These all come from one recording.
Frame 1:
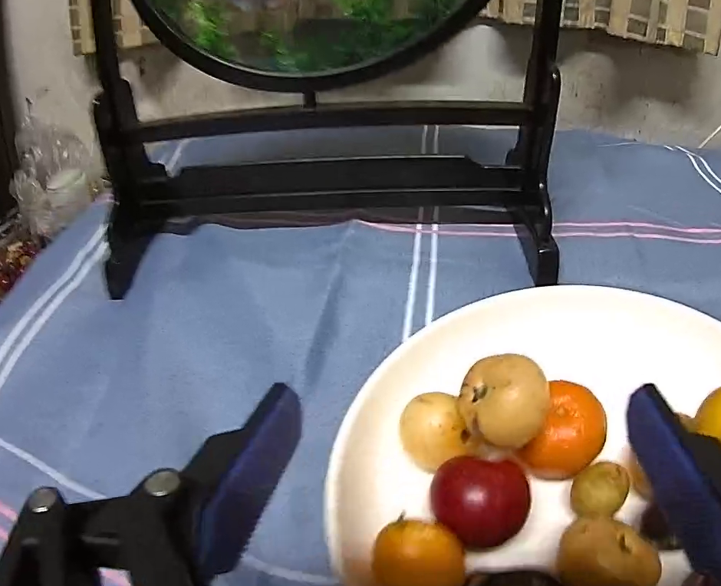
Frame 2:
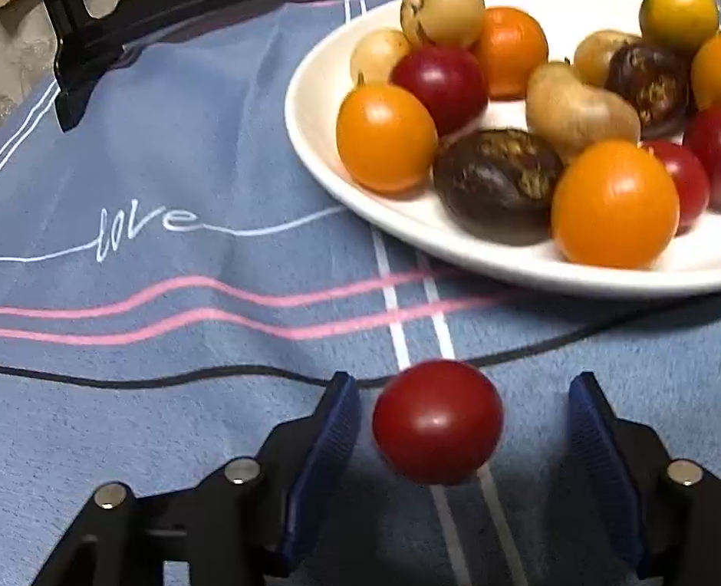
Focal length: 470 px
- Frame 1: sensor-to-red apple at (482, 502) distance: 165 millimetres
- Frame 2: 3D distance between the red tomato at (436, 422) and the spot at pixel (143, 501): 66 millimetres
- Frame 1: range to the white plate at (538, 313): 259 millimetres
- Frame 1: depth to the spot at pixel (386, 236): 381 millimetres
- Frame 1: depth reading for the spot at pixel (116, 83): 322 millimetres
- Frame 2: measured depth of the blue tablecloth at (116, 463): 135 millimetres
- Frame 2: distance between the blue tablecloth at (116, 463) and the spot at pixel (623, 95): 234 millimetres
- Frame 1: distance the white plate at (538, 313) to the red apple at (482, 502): 131 millimetres
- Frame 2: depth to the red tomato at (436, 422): 103 millimetres
